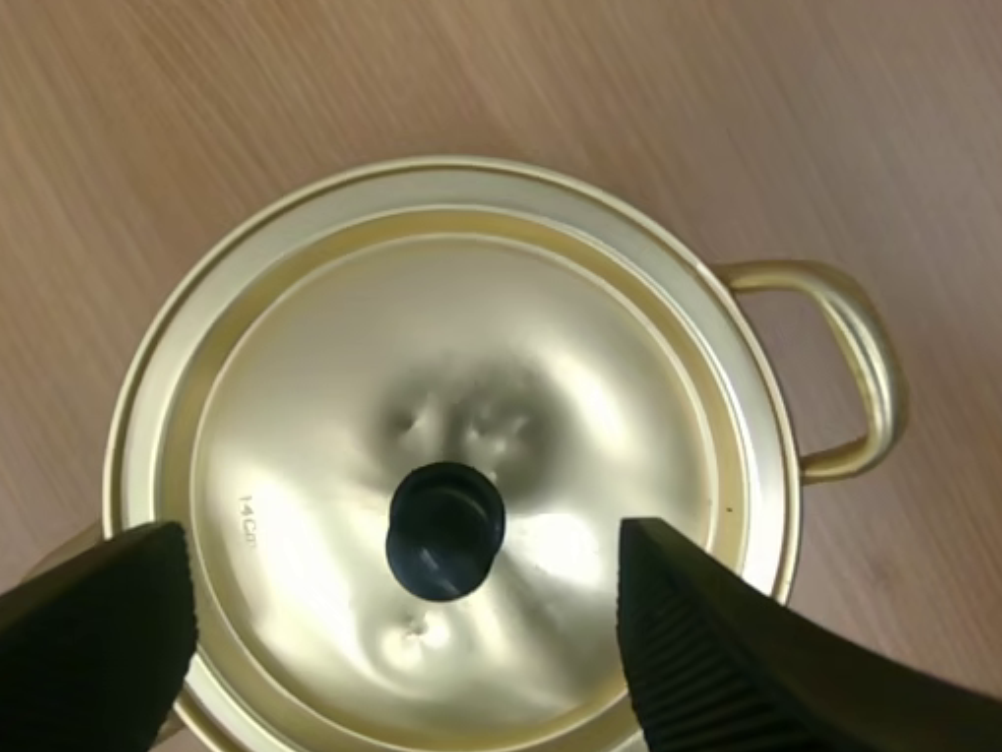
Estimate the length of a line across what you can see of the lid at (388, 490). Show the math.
Real size ≈ 16.8 cm
Edges: (107, 490), (796, 490)
Size in pixels = 796 - 107 = 689 px
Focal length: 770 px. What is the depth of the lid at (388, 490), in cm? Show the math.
Depth = focal length * real size / size in pixels = 770 * 16.8 / 689 = 18.8 cm
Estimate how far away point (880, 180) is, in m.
0.25
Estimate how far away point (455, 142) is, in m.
0.25
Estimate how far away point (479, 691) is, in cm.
19.2
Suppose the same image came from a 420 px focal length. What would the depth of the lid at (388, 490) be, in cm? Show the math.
Depth = focal length * real size / size in pixels = 420 * 16.8 / 689 = 10.2 cm
